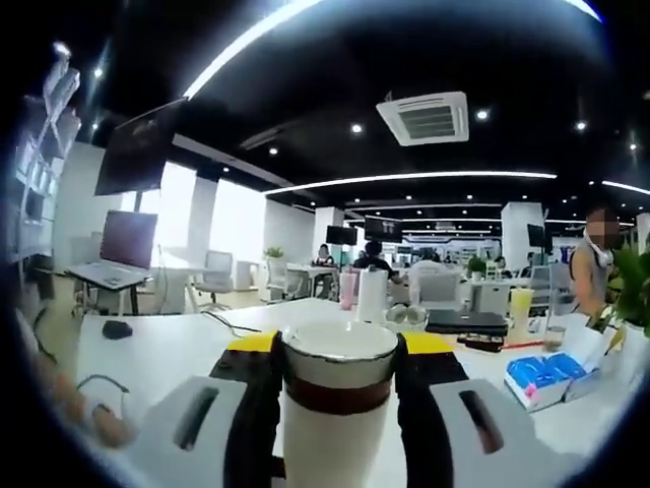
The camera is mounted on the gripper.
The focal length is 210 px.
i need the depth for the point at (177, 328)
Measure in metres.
Depth: 0.464 metres.
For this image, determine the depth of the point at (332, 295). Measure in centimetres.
It's 419.0 centimetres away.
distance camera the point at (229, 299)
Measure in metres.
About 3.236 metres from the camera.
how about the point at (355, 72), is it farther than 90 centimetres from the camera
Yes.
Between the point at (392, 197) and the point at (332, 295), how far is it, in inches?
The distance is about 113.5 inches.
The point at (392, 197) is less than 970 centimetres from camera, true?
Yes.
